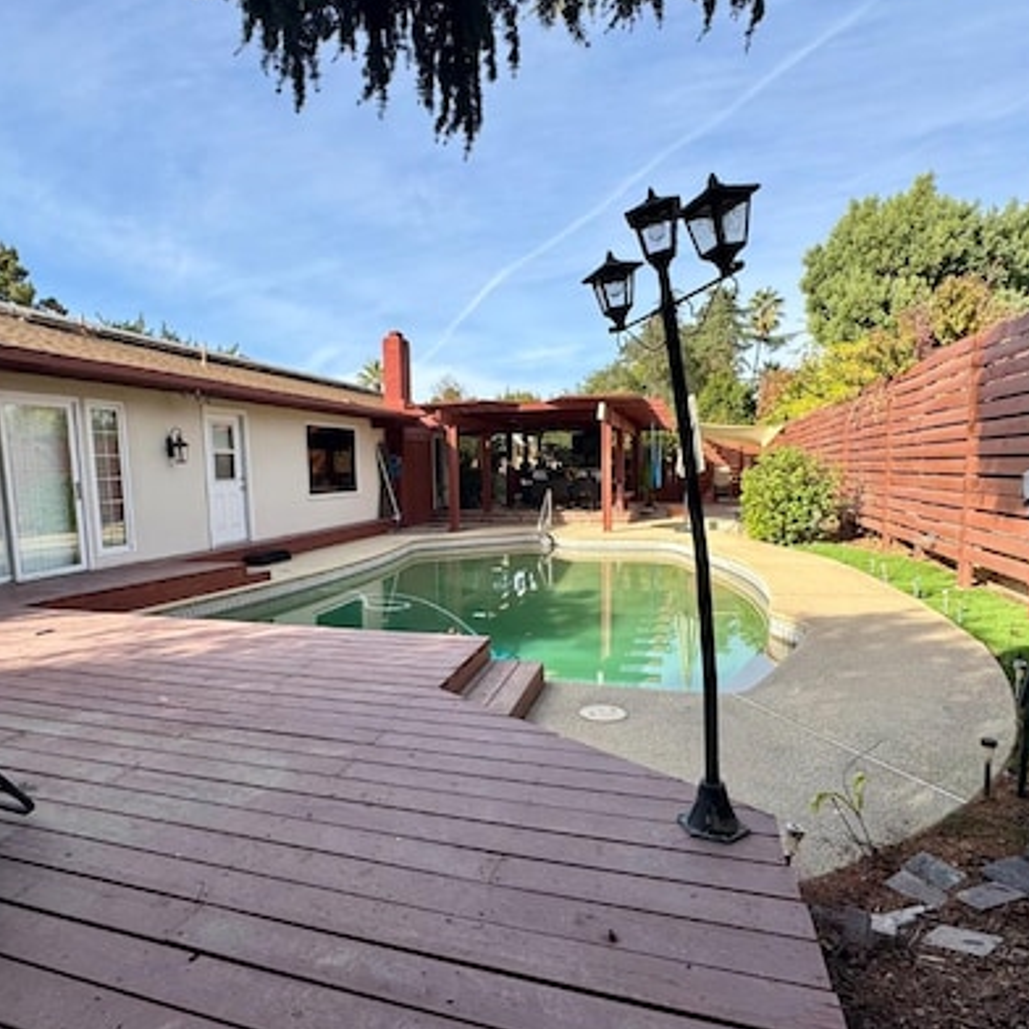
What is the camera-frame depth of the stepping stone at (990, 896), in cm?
225.1
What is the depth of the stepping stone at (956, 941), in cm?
197.5
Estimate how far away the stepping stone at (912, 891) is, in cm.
239.8
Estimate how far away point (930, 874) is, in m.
2.482
